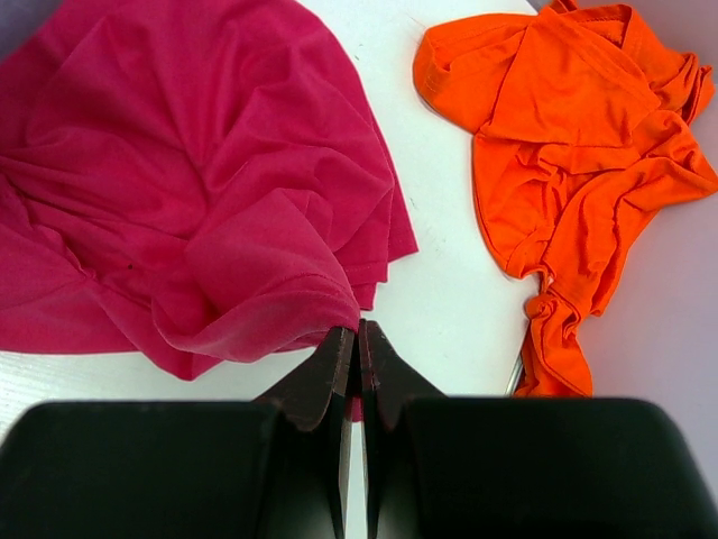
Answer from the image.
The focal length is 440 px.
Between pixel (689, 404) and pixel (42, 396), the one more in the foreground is pixel (42, 396).
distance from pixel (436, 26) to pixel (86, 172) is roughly 29.4 centimetres
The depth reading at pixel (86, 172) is 25.3 centimetres.
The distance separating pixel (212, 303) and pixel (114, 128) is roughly 11.8 centimetres.
